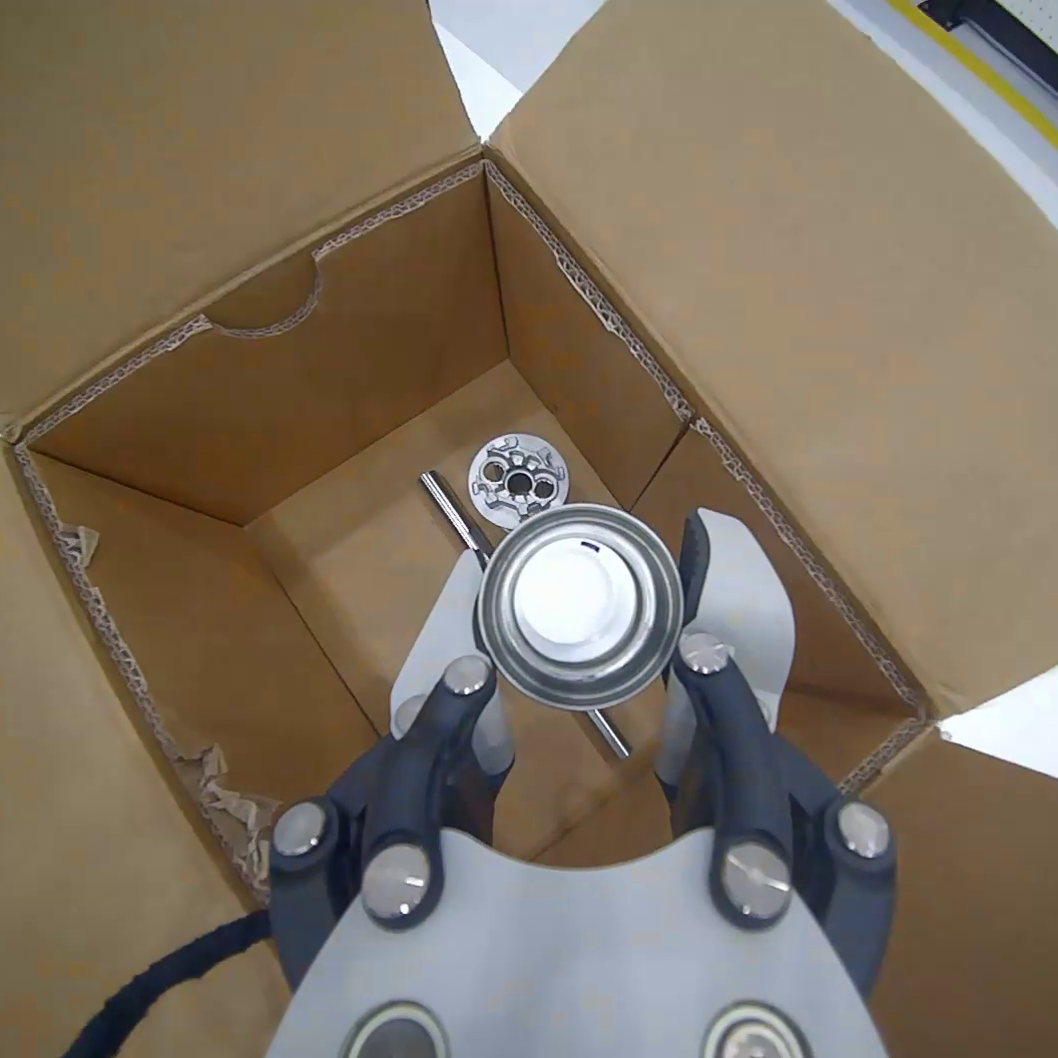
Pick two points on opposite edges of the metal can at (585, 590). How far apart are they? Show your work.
Actual size ≈ 3.9 cm
Edges: (553, 705), (609, 507)
Size in pixels = √((609 - 553)² + (705 - 507)²) = 206 px
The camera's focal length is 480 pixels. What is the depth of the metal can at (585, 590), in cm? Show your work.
Depth = focal length · actual size / size in pixels = 480 · 3.9 / 206 = 9.1 cm
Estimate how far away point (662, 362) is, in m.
0.197
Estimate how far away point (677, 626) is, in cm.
9.3
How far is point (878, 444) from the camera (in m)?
0.163
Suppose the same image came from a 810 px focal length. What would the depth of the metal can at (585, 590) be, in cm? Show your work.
Depth = focal length · actual size / size in pixels = 810 · 3.9 / 206 = 15.3 cm
